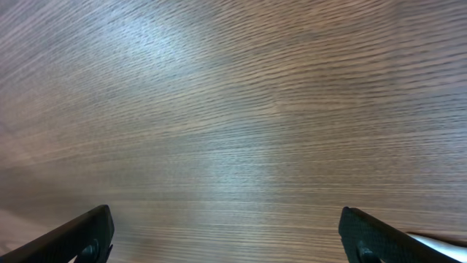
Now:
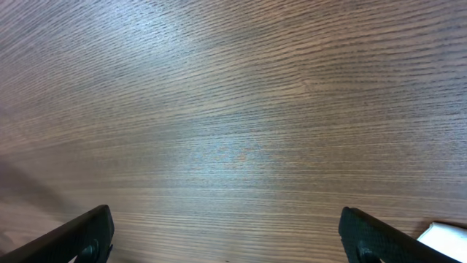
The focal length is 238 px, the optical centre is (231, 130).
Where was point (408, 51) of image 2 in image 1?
[363, 76]
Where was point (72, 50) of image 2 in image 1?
[69, 74]
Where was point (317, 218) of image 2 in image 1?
[299, 229]
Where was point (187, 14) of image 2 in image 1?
[169, 43]
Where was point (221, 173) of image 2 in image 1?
[207, 187]
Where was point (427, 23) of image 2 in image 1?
[377, 52]
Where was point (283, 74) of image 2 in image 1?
[256, 96]
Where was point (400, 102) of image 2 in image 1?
[362, 121]
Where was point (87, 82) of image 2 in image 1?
[83, 102]
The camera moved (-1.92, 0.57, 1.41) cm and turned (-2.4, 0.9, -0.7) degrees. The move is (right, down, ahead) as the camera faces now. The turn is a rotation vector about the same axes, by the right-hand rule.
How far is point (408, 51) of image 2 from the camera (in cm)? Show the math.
Same point in image 1: (363, 76)
Lens distortion: small
Corrected for the turn = (363, 76) rotated by (2.4, -0.9, 0.7) degrees = (360, 68)
Disparity in x = 360 - 408 = -48 px
Pixels from centre = 360 - 231 = 129 px
Depth = (focal length · move right - pixels from centre · move ahead) / disparity = (238 · (-1.92) - 129 · 1.41) / (-48) = (-456.96 - 181.89) / (-48) = -638.85 / (-48) = 13.3 cm
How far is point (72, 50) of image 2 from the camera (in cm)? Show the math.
Same point in image 1: (69, 74)
Lens distortion: small
Corrected for the turn = (69, 74) rotated by (2.4, -0.9, 0.7) degrees = (62, 61)
Disparity in y = 61 - 50 = 11 px
Pixels from centre = 61 - 130 = -69 px
Depth = (focal length · move down - pixels from centre · move ahead) / disparity = (238 · 0.57 - (-69) · 1.41) / 11 = (135.66 - (-97.29)) / 11 = 232.95 / 11 = 21.2 cm
